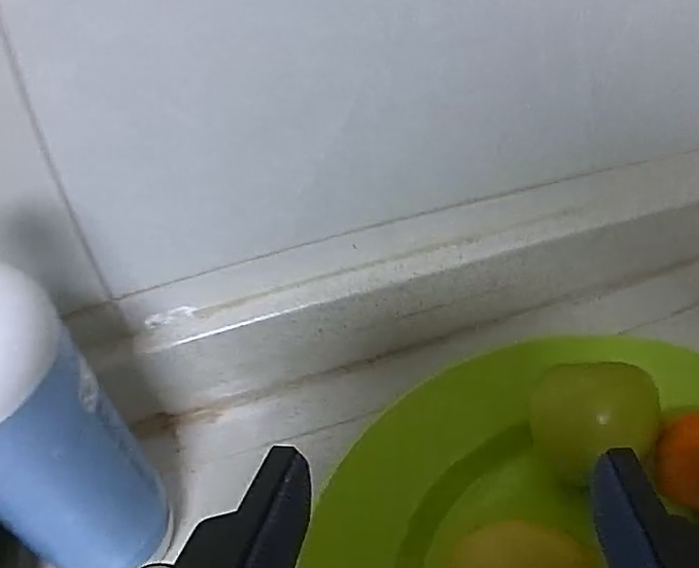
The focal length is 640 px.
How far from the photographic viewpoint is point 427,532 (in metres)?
0.217

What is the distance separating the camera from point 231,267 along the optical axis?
0.258 meters

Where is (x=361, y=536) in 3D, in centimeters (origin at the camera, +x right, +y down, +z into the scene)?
(0.2, 8.8, 21.0)

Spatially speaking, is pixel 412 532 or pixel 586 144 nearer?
pixel 412 532

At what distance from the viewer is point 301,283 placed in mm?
267

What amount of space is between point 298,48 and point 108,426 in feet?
0.456

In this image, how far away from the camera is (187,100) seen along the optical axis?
207 millimetres

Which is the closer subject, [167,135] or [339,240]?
[167,135]

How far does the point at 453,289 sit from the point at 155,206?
13.2cm

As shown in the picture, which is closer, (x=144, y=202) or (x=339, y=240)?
(x=144, y=202)

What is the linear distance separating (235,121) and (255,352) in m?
0.102

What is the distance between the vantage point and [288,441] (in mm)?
265

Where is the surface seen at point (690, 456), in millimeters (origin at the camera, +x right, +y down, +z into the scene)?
(115, 60, 188)

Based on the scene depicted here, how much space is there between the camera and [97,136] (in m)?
0.206

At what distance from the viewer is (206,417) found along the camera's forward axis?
0.921 ft

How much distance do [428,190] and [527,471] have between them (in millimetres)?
121

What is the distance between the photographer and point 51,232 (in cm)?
22.3

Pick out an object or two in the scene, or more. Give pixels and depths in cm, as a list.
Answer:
- green apple (593, 420): 19.8 cm
- plate (377, 528): 21.3 cm
